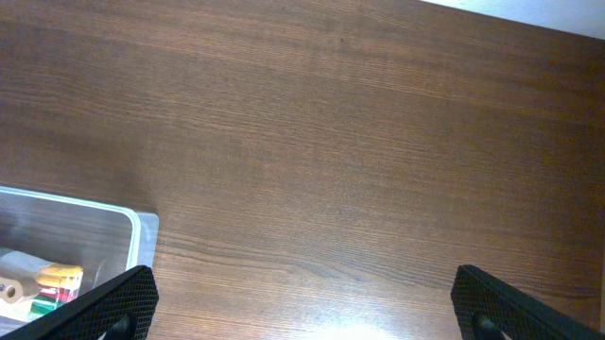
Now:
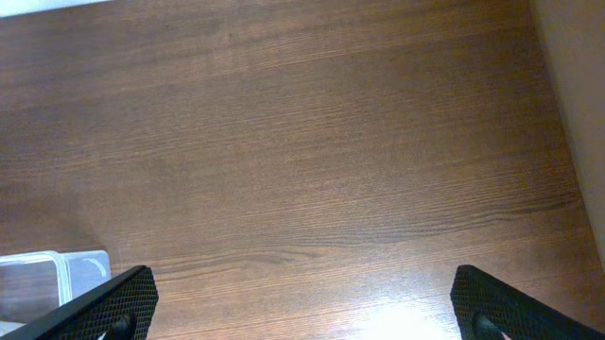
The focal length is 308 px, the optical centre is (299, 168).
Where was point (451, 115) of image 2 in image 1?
[515, 188]
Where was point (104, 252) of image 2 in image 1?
[156, 216]
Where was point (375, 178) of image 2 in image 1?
[434, 224]
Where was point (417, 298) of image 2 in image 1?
out of view
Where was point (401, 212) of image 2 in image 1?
[447, 263]
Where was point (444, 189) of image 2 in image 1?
[490, 253]
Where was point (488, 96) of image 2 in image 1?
[551, 181]
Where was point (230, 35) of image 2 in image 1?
[341, 40]
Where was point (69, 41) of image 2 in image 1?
out of view
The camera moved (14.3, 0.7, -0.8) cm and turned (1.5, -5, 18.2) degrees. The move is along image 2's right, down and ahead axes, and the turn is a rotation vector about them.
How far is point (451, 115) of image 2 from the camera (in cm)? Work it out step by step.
Same point in image 1: (515, 188)
Lens distortion: small
With the camera's turn undone = (515, 188) rotated by (-1.5, 5, -18.2) degrees = (554, 120)
Disparity in x = 554 - 451 = 103 px
Pixels from centre = 554 - 299 = 255 px
Depth = (focal length * move right - pixels from centre * move ahead) / disparity = (308 * 14.3 - 255 * (-0.8)) / 103 = (4404.4 - (-204)) / 103 = 4608.4 / 103 = 44.7 cm
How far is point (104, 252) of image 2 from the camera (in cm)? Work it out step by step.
Same point in image 1: (156, 216)
Lens distortion: small
With the camera's turn undone = (156, 216) rotated by (-1.5, 5, -18.2) degrees = (209, 260)
Disparity in x = 209 - 104 = 105 px
Pixels from centre = 209 - 299 = -90 px
Depth = (focal length * move right - pixels from centre * move ahead) / disparity = (308 * 14.3 - (-90) * (-0.8)) / 105 = (4404.4 - 72) / 105 = 4332.4 / 105 = 41.3 cm
